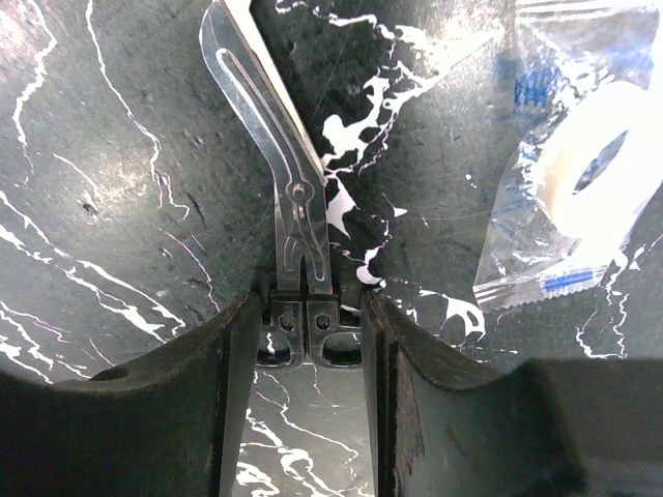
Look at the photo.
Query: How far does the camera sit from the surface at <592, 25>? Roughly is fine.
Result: Roughly 85 millimetres from the viewpoint.
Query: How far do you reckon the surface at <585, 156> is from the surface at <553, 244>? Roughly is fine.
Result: Roughly 31 millimetres.
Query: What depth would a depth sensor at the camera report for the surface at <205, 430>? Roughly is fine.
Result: 75 millimetres or so.
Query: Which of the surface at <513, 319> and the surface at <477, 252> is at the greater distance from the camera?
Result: The surface at <513, 319> lies farther out.
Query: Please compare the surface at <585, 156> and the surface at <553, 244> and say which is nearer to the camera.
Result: Pretty sure it's the surface at <585, 156>.
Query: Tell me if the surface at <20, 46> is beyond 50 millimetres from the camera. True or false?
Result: true
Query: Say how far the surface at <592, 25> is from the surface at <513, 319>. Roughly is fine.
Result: Estimated: 106 millimetres.
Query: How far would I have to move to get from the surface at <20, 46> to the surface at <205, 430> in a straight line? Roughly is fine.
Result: 96 millimetres
